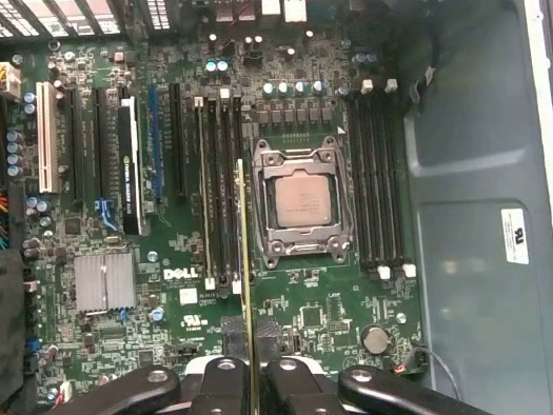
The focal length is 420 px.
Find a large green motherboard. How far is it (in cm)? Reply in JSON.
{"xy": [134, 256], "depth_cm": 32.7}
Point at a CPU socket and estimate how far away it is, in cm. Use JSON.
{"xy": [302, 213], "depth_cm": 33.0}
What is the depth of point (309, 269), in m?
0.334
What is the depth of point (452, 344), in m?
0.299
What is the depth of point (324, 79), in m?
0.346
